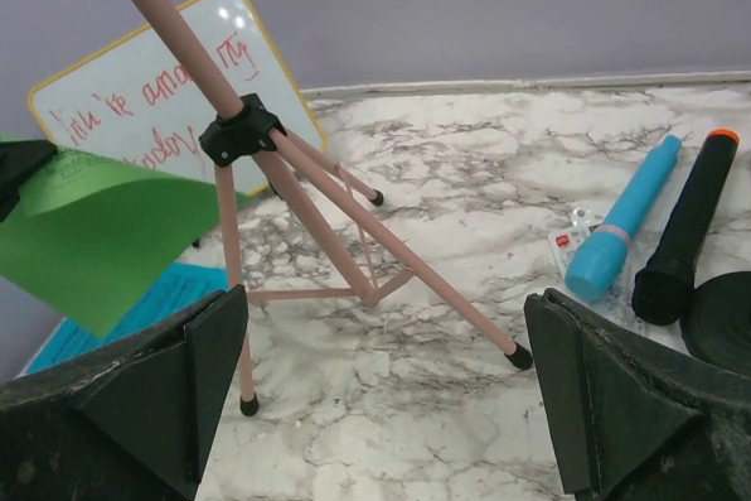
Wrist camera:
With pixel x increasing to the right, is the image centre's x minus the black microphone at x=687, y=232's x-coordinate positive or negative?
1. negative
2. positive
1
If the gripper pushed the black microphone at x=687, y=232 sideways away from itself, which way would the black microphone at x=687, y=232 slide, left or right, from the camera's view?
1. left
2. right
2
